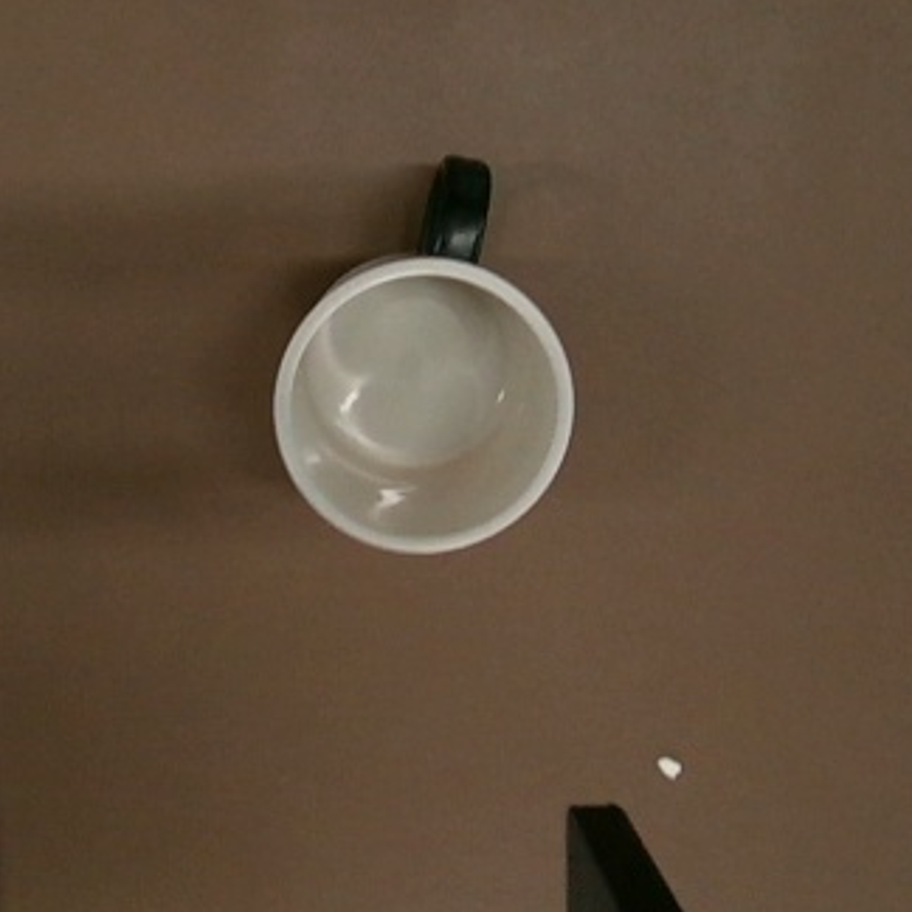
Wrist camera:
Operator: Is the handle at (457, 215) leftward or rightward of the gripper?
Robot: Right, judging by the image.
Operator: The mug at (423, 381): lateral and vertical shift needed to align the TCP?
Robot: It needs 5 cm to the right and 5 cm up.
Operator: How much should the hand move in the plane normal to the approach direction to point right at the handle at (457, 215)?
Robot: The alignment correction needed for the handle at (457, 215) in gripper coordinates is 6 cm to the right and 11 cm up.
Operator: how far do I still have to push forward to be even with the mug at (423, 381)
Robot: Something like 27 cm.
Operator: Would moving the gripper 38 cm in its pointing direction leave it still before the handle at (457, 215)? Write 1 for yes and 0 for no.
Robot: 0
